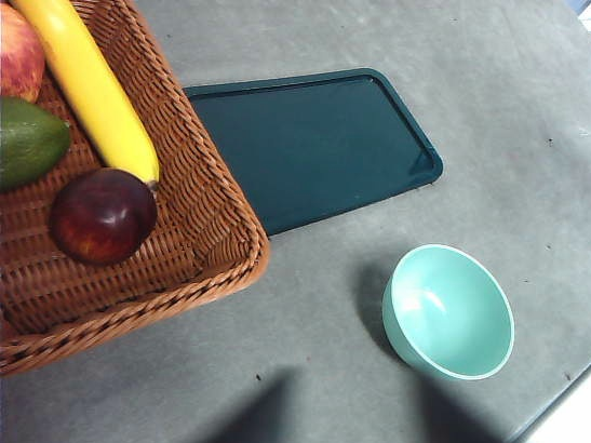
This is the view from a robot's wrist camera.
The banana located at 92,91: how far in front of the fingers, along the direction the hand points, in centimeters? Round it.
28 cm

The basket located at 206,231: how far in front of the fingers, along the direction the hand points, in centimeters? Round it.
25 cm

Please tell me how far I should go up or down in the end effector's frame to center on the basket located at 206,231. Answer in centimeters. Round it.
4 cm down

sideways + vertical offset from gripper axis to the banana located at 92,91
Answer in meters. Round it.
0.19 m to the left, 0.06 m up

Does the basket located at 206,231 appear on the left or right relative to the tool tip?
left

